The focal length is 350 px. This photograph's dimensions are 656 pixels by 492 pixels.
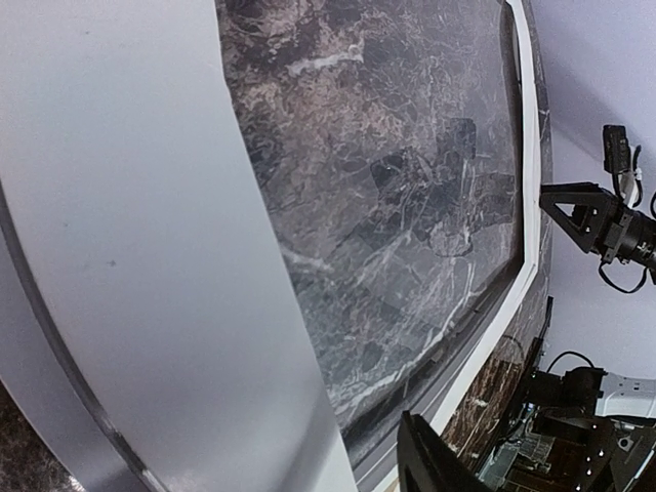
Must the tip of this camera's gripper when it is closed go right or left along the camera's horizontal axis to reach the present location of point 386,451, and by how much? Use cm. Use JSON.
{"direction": "right", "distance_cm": 3.8}

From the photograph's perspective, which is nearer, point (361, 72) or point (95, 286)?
point (95, 286)

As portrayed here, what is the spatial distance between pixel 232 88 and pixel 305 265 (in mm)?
65

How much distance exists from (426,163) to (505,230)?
0.549 ft

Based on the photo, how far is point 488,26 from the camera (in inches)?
9.17

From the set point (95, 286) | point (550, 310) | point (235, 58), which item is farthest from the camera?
point (550, 310)

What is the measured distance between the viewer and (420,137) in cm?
16.8

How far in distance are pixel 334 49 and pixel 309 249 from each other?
0.08 meters

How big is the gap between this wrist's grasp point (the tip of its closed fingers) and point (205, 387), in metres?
0.04

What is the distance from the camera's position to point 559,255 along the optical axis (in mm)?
594

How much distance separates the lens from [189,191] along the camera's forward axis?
8.6 cm

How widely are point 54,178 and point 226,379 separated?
7.3cm

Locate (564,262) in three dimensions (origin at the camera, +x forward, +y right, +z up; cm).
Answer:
(59.2, 49.4, -3.1)

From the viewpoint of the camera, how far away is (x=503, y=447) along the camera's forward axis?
55.4cm

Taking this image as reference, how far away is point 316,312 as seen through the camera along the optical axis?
0.13m

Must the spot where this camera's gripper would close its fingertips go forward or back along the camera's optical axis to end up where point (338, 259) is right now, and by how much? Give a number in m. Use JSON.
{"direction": "forward", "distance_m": 0.044}

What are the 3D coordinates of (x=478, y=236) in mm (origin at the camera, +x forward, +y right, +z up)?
(241, 117, 8)

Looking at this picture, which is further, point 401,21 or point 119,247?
point 401,21

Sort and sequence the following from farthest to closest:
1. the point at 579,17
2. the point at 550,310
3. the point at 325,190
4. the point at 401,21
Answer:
1. the point at 550,310
2. the point at 579,17
3. the point at 401,21
4. the point at 325,190

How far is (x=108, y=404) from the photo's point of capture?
7.1 cm

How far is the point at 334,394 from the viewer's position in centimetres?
14.7

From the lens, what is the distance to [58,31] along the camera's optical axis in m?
0.05

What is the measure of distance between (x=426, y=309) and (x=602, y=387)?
495 millimetres

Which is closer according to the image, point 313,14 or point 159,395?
point 159,395

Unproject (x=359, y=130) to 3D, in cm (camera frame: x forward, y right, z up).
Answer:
(13.5, 1.6, 4.7)

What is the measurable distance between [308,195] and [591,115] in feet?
1.97

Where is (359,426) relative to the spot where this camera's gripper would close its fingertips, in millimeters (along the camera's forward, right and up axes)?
(74, 18, -40)
